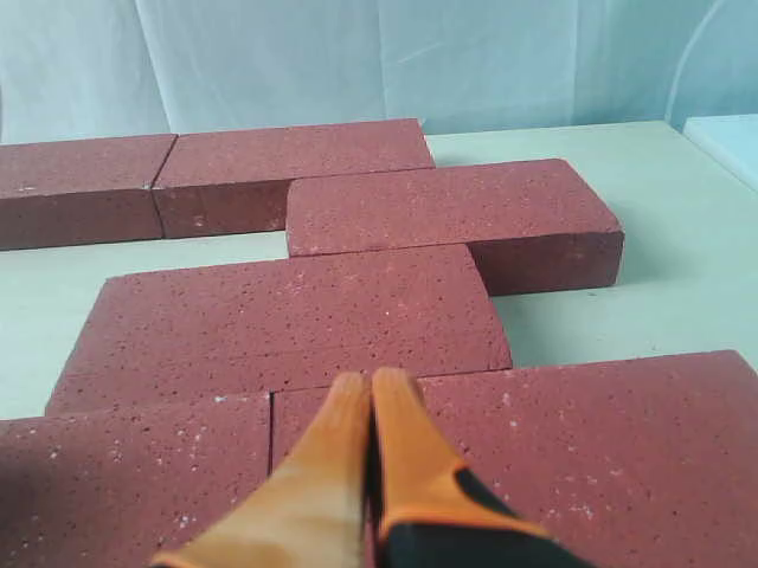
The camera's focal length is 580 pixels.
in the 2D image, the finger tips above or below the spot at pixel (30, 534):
above
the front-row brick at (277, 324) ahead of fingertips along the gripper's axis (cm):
20.0
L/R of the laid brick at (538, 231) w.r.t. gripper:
right
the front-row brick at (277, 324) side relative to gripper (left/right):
left
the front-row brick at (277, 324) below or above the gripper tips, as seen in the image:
above
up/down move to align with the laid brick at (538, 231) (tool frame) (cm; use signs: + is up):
-5.1
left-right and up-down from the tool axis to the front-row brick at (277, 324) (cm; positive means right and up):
(-5.4, -8.0)
